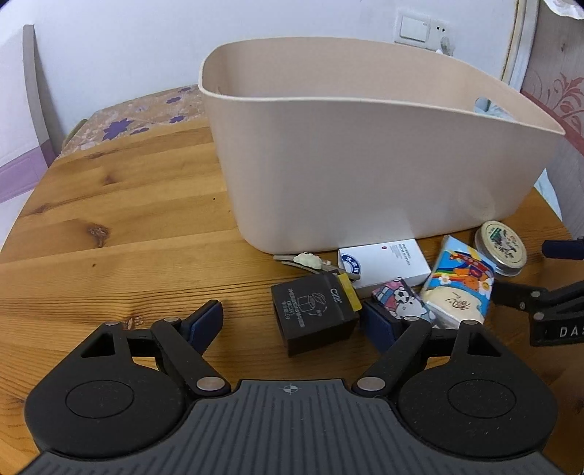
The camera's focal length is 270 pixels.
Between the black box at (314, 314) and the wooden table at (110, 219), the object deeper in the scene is the wooden table.
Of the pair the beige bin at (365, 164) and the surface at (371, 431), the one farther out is the beige bin at (365, 164).
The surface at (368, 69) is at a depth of 262 mm.
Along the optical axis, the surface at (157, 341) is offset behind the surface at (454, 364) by 21 mm.
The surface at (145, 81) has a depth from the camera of 439 mm.
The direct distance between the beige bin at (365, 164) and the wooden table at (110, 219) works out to 234 mm.
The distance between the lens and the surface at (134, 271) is 186 mm.
